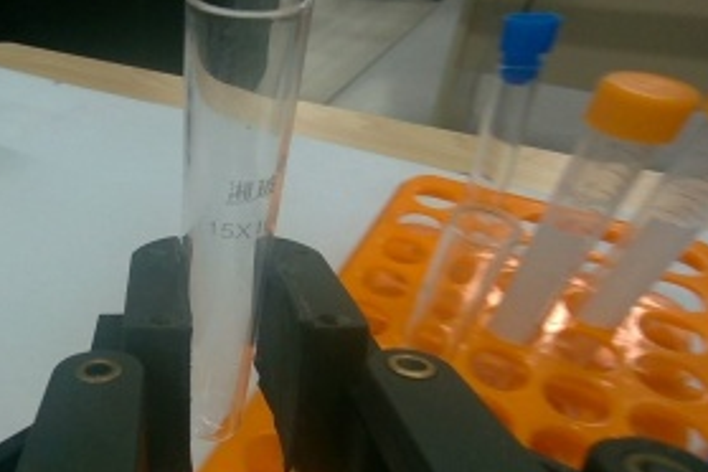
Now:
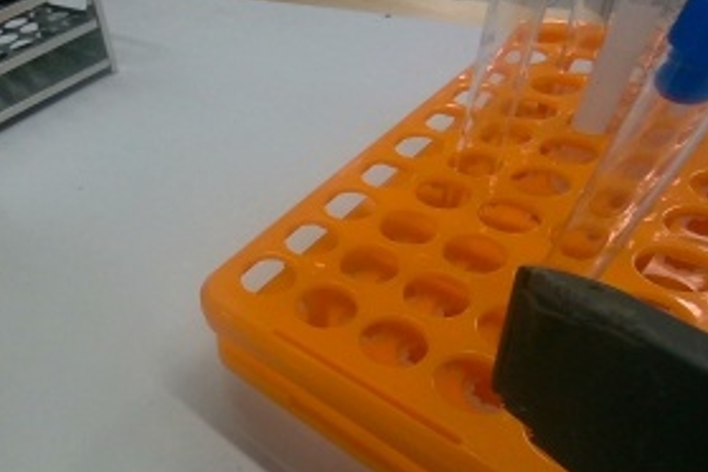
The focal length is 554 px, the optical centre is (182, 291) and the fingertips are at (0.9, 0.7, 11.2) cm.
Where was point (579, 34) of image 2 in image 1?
[473, 199]
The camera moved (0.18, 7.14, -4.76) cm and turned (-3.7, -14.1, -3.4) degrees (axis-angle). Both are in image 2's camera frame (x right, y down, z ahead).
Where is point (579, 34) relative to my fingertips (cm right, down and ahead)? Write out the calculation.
Same point in image 1: (473, 199)
Lens distortion: small
With the camera's turn undone = (473, 199) rotated by (3.7, 14.1, 3.4) degrees = (691, 166)
Parallax in y = 166 - 34 = 132 px
Pixels from centre = 166 - 291 = -125 px
Depth = (focal length * move down - pixels from centre * move ahead) / parallax = (554 * 7.14 - (-125) * (-4.76)) / 132 = (3955.56 - 595) / 132 = 3360.56 / 132 = 25.5 cm
Right of the camera ~ 18.5 cm
Down from the camera ~ -12.0 cm
From the fingertips = (right, down, depth) - fingertips = (18.5, -12.0, 25.5) - (0.9, 0.7, 11.2) = (17.6, -12.7, 14.3) cm
If I closed now, would that point be between the fingertips? no
